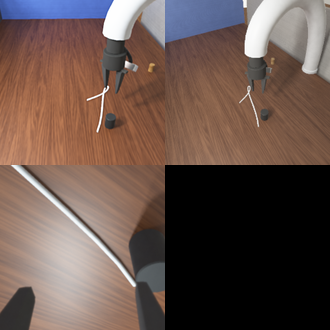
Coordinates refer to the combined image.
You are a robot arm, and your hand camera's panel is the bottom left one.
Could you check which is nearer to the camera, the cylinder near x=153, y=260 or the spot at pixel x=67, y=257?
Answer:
the cylinder near x=153, y=260
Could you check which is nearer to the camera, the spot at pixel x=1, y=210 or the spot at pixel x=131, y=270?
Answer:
the spot at pixel x=1, y=210
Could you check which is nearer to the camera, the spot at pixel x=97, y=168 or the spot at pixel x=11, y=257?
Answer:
the spot at pixel x=97, y=168
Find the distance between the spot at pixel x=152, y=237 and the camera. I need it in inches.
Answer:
about 6.9 inches
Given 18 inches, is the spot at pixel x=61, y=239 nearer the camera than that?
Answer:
yes
